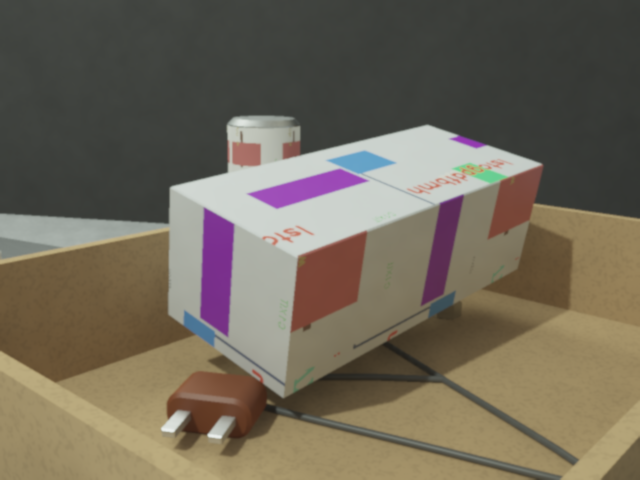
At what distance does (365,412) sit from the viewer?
36.0 cm

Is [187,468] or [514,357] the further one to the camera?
[514,357]

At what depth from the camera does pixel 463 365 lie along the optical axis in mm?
418

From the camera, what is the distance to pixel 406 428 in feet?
1.131

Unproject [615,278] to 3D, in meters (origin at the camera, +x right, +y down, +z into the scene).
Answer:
(0.203, 0.026, 0.489)

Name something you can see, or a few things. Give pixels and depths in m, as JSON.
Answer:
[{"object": "charger", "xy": [215, 406], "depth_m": 0.330}]

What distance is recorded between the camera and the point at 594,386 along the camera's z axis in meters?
0.393

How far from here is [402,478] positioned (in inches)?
11.93

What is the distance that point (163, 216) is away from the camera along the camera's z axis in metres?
0.946

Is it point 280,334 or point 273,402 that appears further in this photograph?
point 273,402

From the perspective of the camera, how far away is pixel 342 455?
1.050 ft

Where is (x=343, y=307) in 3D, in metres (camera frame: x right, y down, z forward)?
(0.011, 0.033, 0.347)

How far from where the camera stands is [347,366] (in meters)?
0.414

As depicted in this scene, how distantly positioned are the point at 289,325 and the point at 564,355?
0.657ft

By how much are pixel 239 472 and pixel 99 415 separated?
11.7 centimetres

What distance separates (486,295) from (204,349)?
0.746ft

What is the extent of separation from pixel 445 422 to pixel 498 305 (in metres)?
0.190

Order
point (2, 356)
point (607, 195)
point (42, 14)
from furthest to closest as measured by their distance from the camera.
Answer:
point (42, 14), point (607, 195), point (2, 356)
